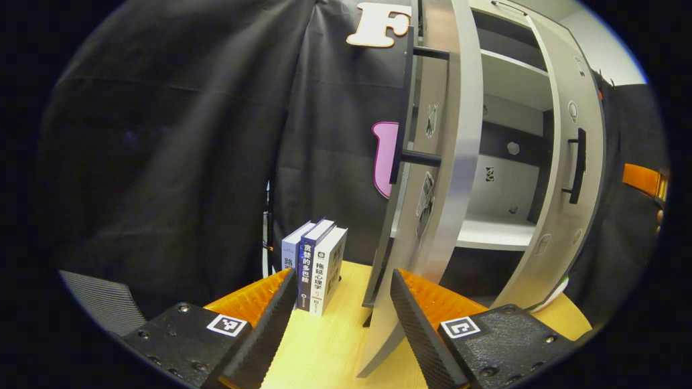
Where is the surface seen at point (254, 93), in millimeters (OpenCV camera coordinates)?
(-262, -319, 502)

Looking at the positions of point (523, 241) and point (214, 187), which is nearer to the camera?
point (523, 241)

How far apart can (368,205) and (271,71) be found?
24.10 inches

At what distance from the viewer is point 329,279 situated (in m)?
0.505

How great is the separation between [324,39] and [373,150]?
56.4cm

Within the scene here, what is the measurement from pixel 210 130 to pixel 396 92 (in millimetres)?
595

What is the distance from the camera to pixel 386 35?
0.574 meters

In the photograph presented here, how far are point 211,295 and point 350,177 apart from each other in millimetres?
665

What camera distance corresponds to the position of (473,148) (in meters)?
0.100

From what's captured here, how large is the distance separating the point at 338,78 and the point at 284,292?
2.573 feet

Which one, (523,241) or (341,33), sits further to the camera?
(341,33)

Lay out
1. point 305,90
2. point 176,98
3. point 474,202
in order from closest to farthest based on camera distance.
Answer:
point 176,98, point 474,202, point 305,90

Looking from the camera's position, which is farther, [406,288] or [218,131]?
[218,131]

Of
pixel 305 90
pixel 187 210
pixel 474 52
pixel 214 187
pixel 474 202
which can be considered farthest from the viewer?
pixel 305 90

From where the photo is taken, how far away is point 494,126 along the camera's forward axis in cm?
51.3

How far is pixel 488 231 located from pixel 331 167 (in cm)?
56.1

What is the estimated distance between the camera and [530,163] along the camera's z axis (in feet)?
1.634

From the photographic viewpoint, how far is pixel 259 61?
470 mm

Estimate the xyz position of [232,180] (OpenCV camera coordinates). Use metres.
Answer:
(-0.308, -0.039, 0.525)

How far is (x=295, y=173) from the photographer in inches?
28.12

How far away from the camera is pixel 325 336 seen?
1.389 ft

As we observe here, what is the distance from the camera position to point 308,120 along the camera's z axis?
2.296ft

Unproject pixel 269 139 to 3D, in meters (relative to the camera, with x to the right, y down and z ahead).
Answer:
(-0.238, -0.190, 0.615)
